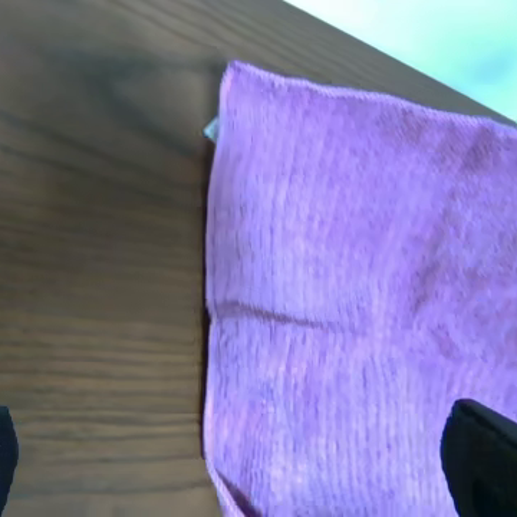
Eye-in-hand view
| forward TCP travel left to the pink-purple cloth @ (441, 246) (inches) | 8.0 |
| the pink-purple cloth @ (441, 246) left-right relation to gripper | right |
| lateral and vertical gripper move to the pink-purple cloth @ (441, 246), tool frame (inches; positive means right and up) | 5.6, -2.0 |
